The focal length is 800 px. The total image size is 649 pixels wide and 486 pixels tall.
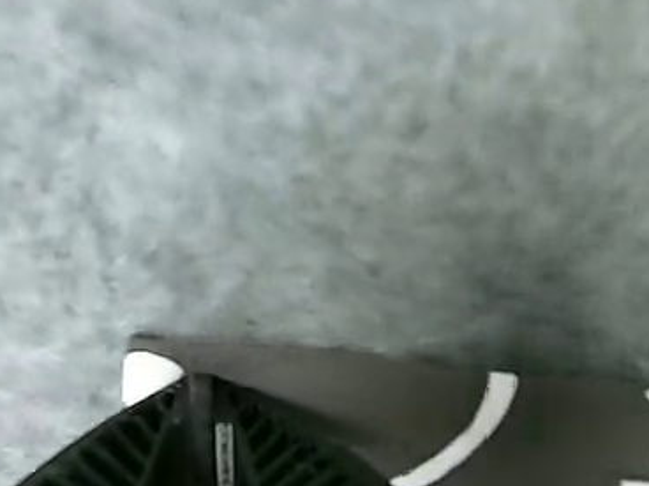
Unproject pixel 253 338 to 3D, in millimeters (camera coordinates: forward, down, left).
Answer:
(116, 14, 10)

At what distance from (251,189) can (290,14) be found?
23 mm

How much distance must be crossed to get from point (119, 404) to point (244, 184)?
0.039m

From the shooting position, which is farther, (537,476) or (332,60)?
(537,476)

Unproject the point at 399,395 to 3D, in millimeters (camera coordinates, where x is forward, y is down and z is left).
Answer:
(120, 23, -11)

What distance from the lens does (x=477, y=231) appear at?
0.114m

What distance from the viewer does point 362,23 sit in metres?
0.102

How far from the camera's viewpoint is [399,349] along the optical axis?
0.119 metres

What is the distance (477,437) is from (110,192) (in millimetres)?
65

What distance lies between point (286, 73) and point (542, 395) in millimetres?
60

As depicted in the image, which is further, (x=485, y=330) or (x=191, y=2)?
(x=485, y=330)

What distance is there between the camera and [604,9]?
105 millimetres

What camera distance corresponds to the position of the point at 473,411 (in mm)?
121

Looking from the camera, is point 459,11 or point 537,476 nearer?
point 459,11

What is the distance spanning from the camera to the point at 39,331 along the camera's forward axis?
111mm

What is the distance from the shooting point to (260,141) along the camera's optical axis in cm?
10.6

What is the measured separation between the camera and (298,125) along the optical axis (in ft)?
0.346

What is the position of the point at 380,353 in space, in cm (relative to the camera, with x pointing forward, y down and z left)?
(11.8, 1.6, -0.8)

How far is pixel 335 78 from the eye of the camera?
0.342 ft

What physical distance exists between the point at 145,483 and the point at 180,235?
3.3 centimetres

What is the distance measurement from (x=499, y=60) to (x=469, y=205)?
1.9 cm
